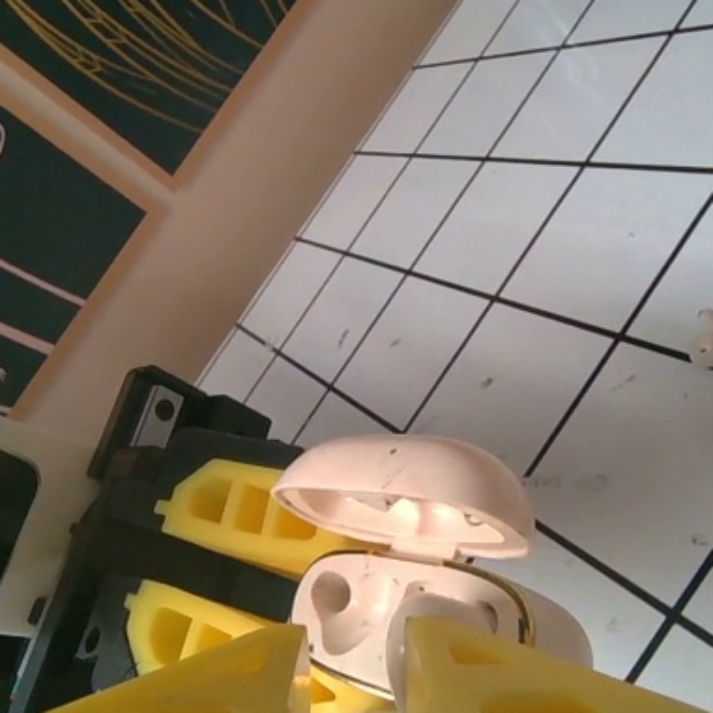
the open case at (423, 594) sideways correction (millimeters): 12 to the right
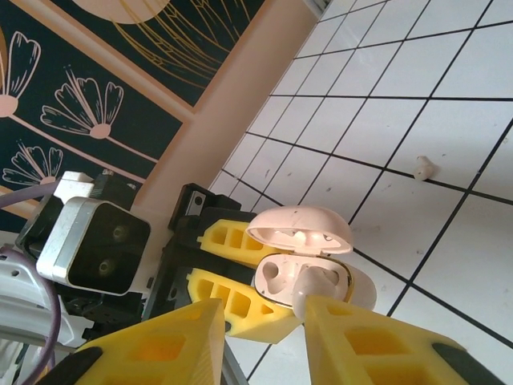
the pale beige pebble-shaped charging case at (309, 261) sideways correction (millimeters): 21 to the right
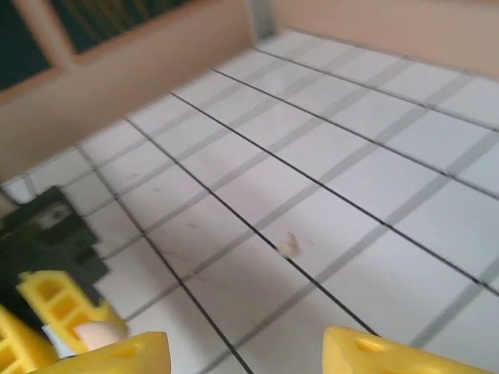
the white tiles sideways correction (millimeters): 175 to the right
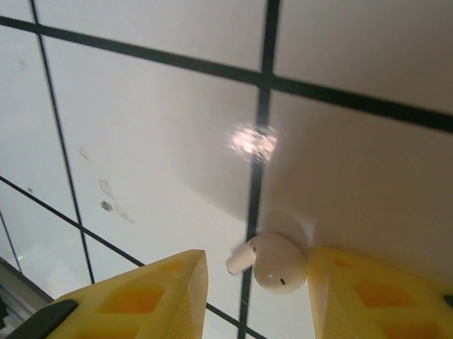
the loose pale beige plastic earbud at (275, 261) sideways correction (millimeters): 5 to the right
